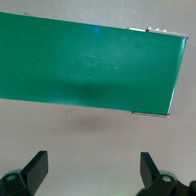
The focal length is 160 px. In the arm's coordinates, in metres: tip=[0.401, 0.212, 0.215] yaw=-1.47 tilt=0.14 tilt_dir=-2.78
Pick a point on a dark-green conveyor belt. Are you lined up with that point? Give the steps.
Dark-green conveyor belt: pixel (77, 61)
Going straight down, the gripper lands at: (97, 100)
Offset right in the picture ≈ -0.033 m
Offset up in the picture ≈ 0.093 m
Picture right, in the arm's axes = (cos(yaw), sin(yaw)) = (cos(-1.47), sin(-1.47)) = (0.101, -0.995)
Picture up, in the arm's axes = (-sin(yaw), cos(yaw)) = (0.995, 0.101)
Move = offset right · picture right + offset up · picture up = -0.033 · (0.101, -0.995) + 0.093 · (0.995, 0.101) = (0.089, 0.042) m
Goal = tip + move = (0.401, 0.212) + (0.089, 0.042) = (0.490, 0.254) m
Distance to move = √(0.089² + 0.042²) = 0.098 m
Lined up (within 0.02 m)? 0.098 ≥ 0.02, so no
